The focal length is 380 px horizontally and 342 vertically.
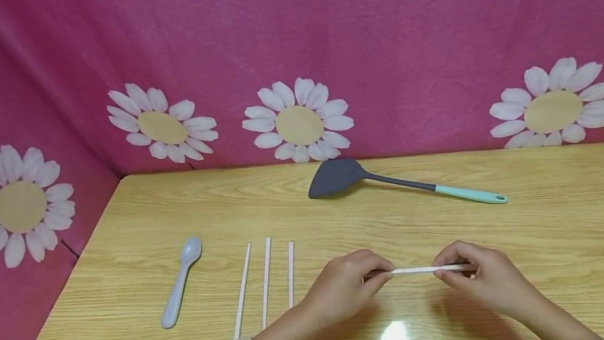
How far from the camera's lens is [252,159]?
2.327ft

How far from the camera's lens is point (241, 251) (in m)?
0.585

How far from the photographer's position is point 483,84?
1.890 feet

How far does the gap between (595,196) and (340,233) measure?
1.252ft

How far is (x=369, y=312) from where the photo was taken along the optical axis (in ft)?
1.559

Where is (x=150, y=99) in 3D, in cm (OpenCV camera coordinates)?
(-22.8, -11.7, 59.3)

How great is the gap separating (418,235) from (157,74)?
457mm

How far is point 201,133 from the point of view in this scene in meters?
0.652

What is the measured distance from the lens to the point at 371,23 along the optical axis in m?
0.518

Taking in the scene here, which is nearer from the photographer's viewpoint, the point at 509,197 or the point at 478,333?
the point at 478,333

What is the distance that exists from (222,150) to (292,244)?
240mm

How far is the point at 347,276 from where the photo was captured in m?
0.375

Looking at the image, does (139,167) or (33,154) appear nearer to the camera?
(33,154)

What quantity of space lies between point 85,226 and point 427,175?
593 mm

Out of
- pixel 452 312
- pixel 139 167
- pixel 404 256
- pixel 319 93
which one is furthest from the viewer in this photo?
pixel 139 167

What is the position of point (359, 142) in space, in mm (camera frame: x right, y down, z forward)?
(100, -51, 654)

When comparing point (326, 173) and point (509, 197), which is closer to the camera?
point (509, 197)

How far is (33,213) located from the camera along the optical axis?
54.0 centimetres

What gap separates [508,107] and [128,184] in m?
0.693

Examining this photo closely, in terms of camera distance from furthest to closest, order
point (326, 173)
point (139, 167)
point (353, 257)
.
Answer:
1. point (139, 167)
2. point (326, 173)
3. point (353, 257)

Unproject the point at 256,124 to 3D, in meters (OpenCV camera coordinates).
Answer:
(-0.077, -0.084, 0.650)

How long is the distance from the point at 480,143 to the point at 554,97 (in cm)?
12.5

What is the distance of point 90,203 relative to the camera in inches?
26.28
